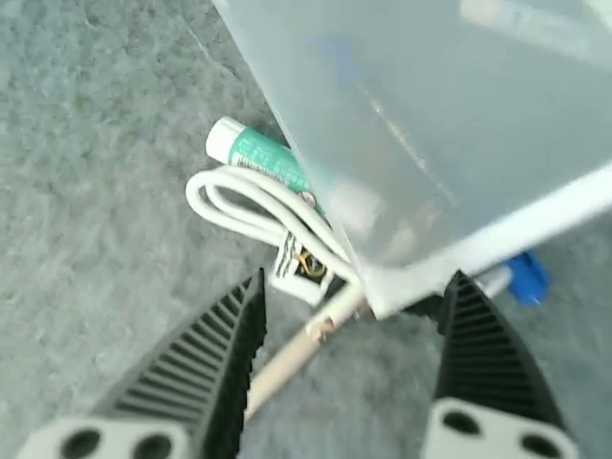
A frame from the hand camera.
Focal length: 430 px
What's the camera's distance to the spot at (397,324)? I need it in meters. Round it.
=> 0.19 meters
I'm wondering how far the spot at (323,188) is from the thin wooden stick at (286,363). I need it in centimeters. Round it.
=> 8 centimeters
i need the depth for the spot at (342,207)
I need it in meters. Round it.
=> 0.20 meters
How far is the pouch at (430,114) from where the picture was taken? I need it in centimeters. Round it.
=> 19 centimeters
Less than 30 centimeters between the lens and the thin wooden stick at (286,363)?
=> Yes
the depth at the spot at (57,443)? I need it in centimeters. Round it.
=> 7 centimeters
